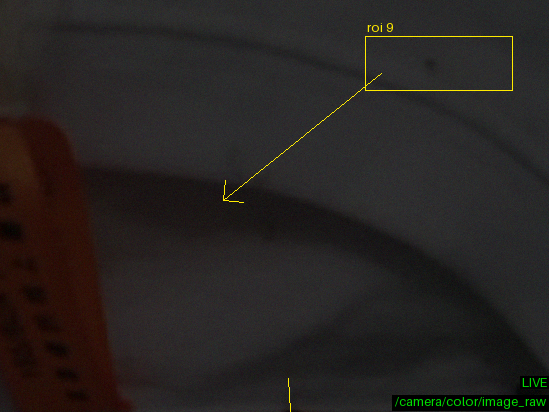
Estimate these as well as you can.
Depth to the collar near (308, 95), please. 0.116 m
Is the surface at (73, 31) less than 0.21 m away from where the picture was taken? yes
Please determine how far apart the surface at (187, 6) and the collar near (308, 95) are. 0.020 m
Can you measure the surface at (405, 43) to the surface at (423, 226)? 0.025 m
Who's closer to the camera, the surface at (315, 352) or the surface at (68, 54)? the surface at (68, 54)
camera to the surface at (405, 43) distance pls 0.117 m
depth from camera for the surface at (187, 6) 0.107 m
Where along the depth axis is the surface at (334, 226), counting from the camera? 0.123 m
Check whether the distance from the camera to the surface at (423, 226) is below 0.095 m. no
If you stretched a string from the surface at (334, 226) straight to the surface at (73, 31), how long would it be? 0.044 m
